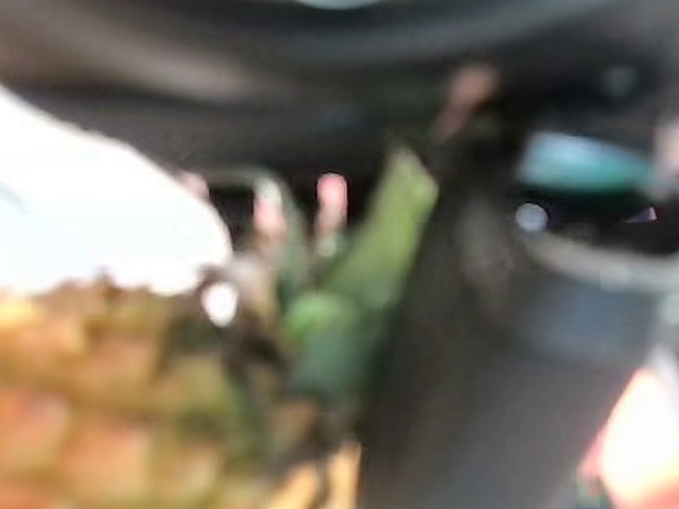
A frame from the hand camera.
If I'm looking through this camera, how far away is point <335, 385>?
Roughly 69 mm.
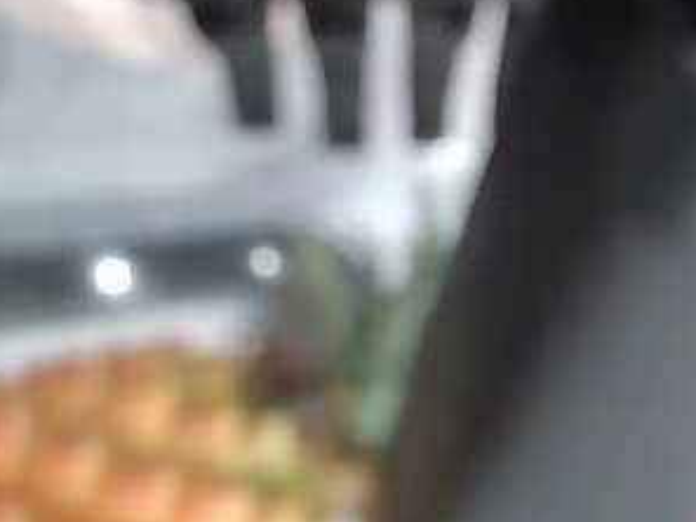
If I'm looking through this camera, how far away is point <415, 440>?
Roughly 81 mm.
